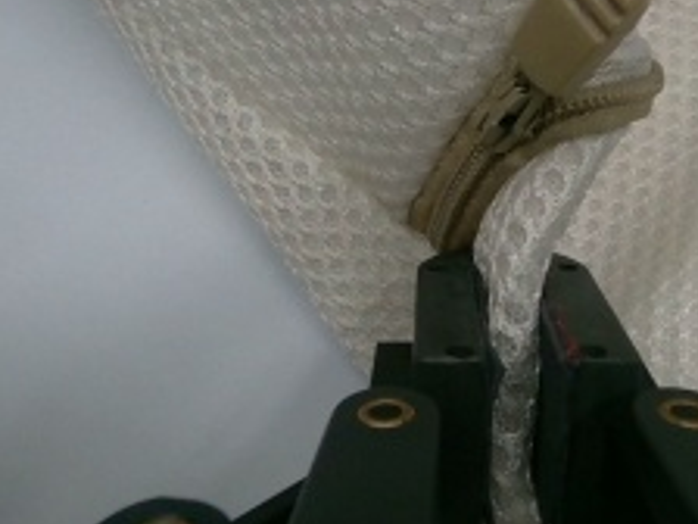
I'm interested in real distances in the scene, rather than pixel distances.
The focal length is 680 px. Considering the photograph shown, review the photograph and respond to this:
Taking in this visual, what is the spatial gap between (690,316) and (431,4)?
2.22 inches

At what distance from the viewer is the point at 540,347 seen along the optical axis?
75 mm

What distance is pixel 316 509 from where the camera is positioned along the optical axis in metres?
0.050

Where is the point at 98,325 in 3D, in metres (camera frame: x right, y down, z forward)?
(-0.045, 0.012, 0.130)

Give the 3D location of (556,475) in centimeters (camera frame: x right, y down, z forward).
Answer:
(2.2, 2.2, 6.8)

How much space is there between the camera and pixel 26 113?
0.480 feet

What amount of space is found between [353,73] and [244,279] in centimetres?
4.8

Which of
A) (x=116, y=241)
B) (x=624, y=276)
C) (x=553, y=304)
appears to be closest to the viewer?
(x=553, y=304)

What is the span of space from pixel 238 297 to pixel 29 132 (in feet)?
0.188

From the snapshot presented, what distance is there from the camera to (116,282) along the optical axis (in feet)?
0.433

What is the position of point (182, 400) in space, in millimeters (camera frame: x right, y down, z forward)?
(-29, 25, 123)

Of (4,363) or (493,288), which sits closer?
(493,288)

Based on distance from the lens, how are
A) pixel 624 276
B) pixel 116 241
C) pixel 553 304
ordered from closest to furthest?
1. pixel 553 304
2. pixel 624 276
3. pixel 116 241

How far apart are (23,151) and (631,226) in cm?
11.8

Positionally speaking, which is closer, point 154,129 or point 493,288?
point 493,288

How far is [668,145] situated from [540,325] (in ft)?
0.174

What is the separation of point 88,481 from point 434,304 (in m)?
0.078

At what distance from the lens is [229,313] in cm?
12.7

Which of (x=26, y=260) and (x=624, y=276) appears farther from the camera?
(x=26, y=260)

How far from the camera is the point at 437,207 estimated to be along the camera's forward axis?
0.295ft

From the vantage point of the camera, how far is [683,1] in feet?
0.382

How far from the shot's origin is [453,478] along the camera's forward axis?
0.068 meters

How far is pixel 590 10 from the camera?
62 mm
